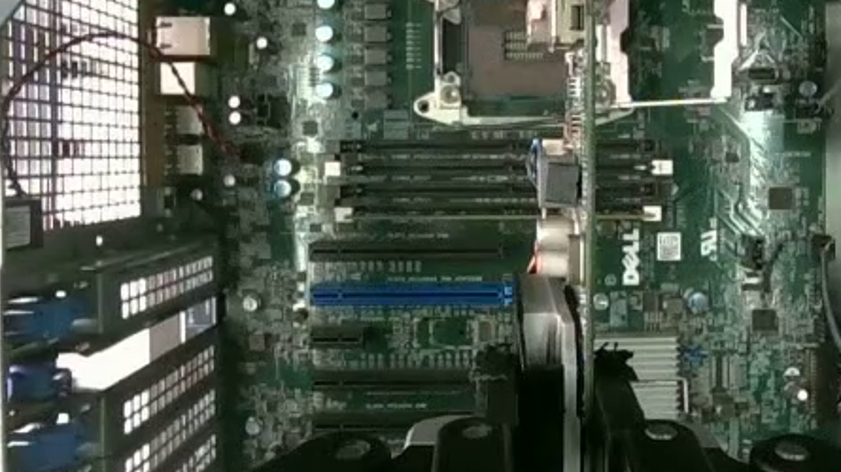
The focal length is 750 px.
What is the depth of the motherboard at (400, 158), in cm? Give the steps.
Actual span ≈ 30.0 cm
Edges: (172, 164), (822, 147)
Span in the image = √((822 - 172)² + (164 - 147)²) = 650 px
Distance = focal length · actual span / span in the image = 750 · 30.0 / 650 = 34.6 cm
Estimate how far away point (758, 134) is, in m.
0.351
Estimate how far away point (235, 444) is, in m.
0.352
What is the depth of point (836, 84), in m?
0.324
